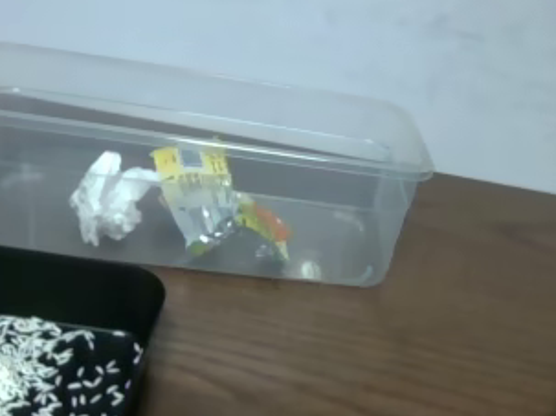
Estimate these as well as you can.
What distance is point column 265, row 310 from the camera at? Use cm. about 39 centimeters
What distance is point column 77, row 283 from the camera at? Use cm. about 34 centimeters
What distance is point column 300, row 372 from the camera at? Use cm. about 34 centimeters
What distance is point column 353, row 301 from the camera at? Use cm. about 41 centimeters
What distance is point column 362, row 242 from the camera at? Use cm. about 40 centimeters
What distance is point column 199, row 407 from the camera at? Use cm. about 31 centimeters
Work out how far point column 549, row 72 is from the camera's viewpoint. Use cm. about 56 centimeters
